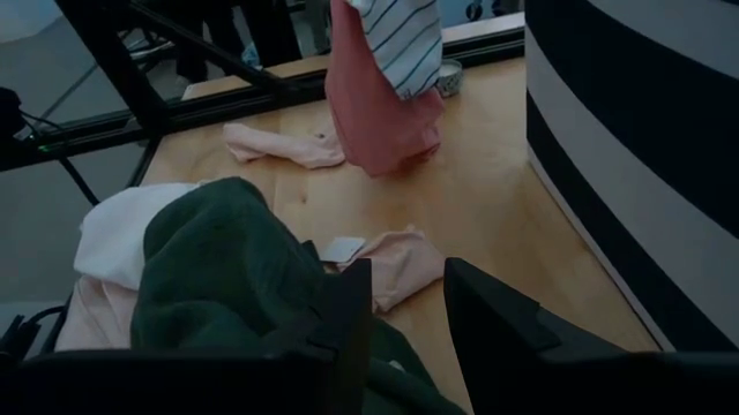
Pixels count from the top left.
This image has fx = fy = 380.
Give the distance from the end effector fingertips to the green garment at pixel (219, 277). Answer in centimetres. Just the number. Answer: 18.4
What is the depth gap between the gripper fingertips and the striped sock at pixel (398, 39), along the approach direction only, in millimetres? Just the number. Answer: 262
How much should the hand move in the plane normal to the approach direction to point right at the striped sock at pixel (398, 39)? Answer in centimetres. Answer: 1.3 to the right and 7.9 up
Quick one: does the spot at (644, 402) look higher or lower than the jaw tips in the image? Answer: lower
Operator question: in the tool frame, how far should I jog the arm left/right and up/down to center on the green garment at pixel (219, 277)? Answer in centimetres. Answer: 11.3 to the left and 7.7 down
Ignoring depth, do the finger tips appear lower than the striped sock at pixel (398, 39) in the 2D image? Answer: yes
